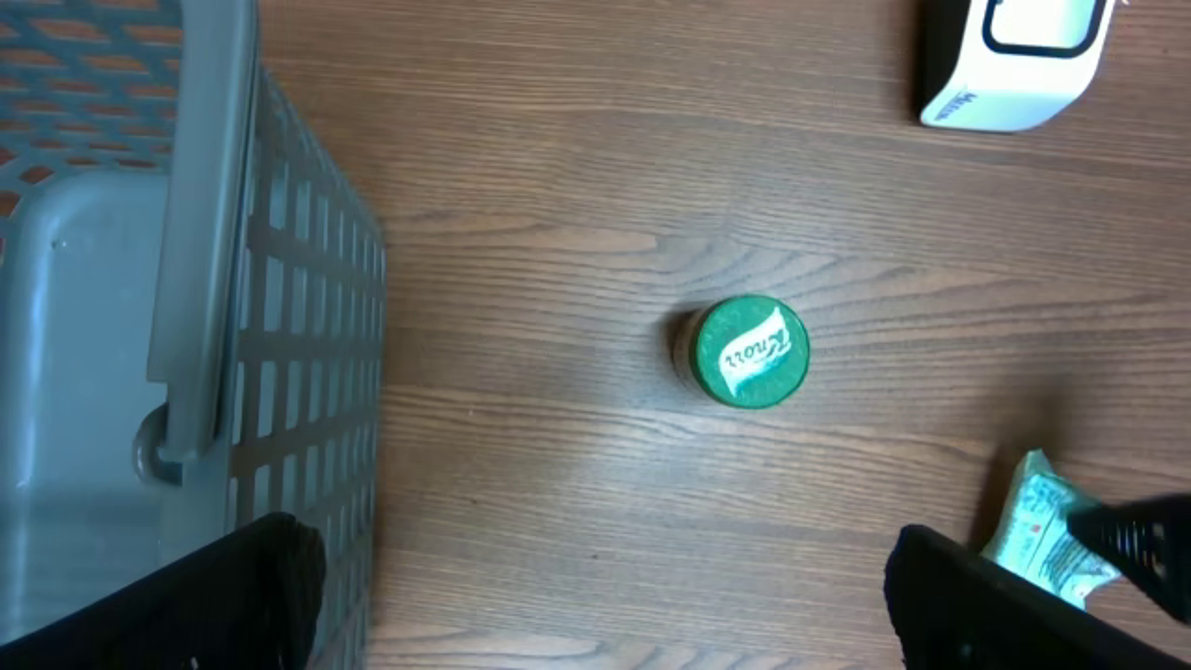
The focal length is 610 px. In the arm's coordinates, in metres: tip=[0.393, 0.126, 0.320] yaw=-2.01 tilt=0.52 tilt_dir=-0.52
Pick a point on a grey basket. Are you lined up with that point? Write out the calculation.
Grey basket: at (192, 250)
Going straight down, the gripper lands at: (574, 414)
Error right in the picture: about -0.097 m
Error up in the picture: about 0.057 m
Picture right, in the arm's axes = (cos(yaw), sin(yaw)) = (cos(-2.01), sin(-2.01)) = (-0.425, -0.905)
Picture up, in the arm's axes = (-sin(yaw), cos(yaw)) = (0.905, -0.425)
Move = error right * picture right + error up * picture up = -0.097 * (-0.425, -0.905) + 0.057 * (0.905, -0.425) = (0.093, 0.064) m
New position = tip + move = (0.393, 0.126) + (0.093, 0.064) = (0.486, 0.190) m
Length of the move = sqrt(0.093^2 + 0.064^2) = 0.113 m
Lined up (within 0.02 m)? 0.113 >= 0.02, so no
